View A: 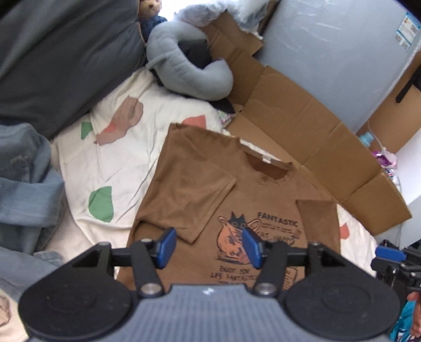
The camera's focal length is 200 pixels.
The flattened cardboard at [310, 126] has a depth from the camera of 54 centimeters.
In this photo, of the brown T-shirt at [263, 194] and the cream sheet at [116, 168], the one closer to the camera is the cream sheet.
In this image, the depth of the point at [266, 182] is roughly 47 centimeters.
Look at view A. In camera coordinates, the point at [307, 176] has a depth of 59 centimeters.
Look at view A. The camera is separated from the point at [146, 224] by 33 centimeters.
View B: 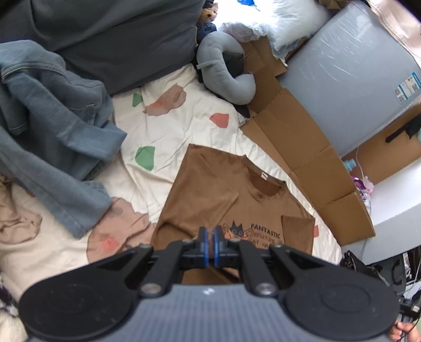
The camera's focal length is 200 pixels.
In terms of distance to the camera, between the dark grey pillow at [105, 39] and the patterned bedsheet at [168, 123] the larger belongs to the patterned bedsheet.
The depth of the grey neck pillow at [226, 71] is 53 centimeters.
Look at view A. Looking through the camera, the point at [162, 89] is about 46 centimeters away.
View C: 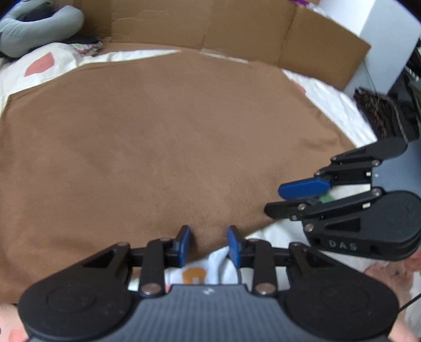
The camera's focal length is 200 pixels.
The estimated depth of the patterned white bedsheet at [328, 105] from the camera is 36 centimeters.
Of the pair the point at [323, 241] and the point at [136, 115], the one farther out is the point at [136, 115].
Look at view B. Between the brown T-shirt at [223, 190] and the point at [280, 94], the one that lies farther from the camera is the point at [280, 94].
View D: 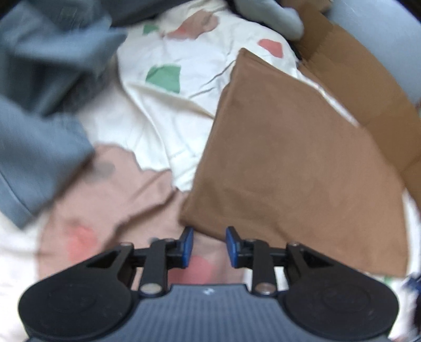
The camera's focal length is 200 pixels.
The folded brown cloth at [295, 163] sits 25 centimeters from the camera.
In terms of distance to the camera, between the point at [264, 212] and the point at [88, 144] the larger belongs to the point at [264, 212].
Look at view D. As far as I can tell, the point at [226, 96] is 25 centimeters from the camera.
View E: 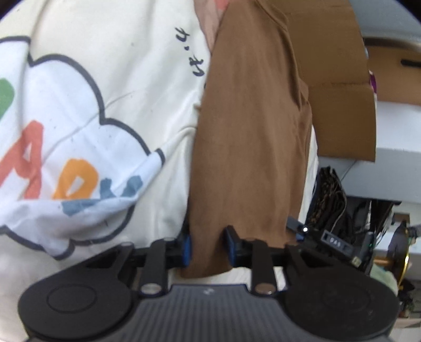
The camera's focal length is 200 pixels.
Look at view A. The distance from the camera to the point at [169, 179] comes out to 38 centimeters.
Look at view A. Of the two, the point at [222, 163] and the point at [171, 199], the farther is the point at [222, 163].
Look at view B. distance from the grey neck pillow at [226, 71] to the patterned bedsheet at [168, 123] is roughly 25 centimeters
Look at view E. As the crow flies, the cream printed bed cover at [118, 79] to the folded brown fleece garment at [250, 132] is 12 centimeters.
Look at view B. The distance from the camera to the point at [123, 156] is 40 centimeters.
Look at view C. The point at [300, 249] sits 9 centimeters from the camera.
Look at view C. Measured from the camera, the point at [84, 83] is 23 centimeters away.
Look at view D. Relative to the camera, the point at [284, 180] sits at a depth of 23 centimeters.
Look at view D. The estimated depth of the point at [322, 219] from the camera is 22 centimeters.
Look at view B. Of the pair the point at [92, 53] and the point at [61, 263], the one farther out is the point at [92, 53].
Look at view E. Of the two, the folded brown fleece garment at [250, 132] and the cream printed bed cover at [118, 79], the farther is the folded brown fleece garment.
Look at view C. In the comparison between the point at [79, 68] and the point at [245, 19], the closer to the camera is the point at [79, 68].
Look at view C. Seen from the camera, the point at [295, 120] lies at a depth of 27 centimeters.
